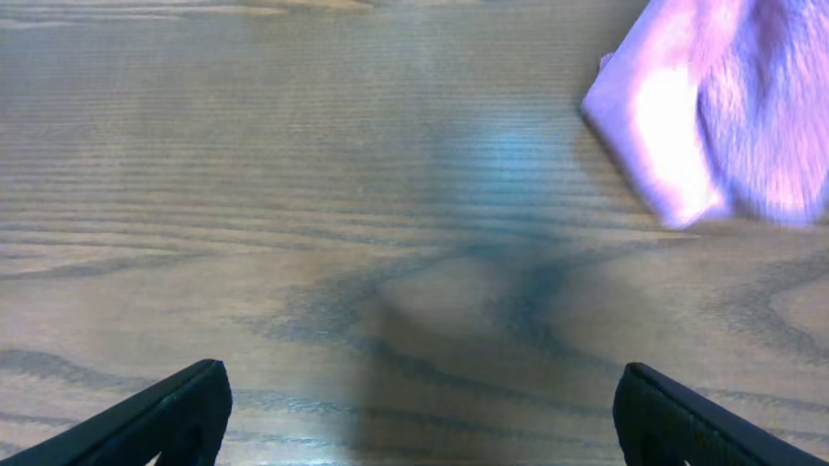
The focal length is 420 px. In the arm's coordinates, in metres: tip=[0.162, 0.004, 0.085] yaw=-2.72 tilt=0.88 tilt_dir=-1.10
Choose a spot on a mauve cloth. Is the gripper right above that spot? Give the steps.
Mauve cloth: at (706, 102)
Spot straight below the gripper: (426, 401)
Offset right in the picture ≈ 0.142 m
Offset up in the picture ≈ 0.140 m
Picture right, in the arm's axes = (cos(yaw), sin(yaw)) = (cos(-2.72), sin(-2.72)) = (-0.912, -0.409)
Picture up, in the arm's axes = (-sin(yaw), cos(yaw)) = (0.409, -0.912)
Move = offset right · picture right + offset up · picture up = 0.142 · (-0.912, -0.409) + 0.140 · (0.409, -0.912) = (-0.072, -0.186) m
Target = tip + move = (0.162, 0.004) + (-0.072, -0.186) = (0.090, -0.182) m
Distance to move = √((-0.072)² + (-0.186)²) = 0.199 m
Lined up (within 0.02 m)? 0.199 ≥ 0.02, so no
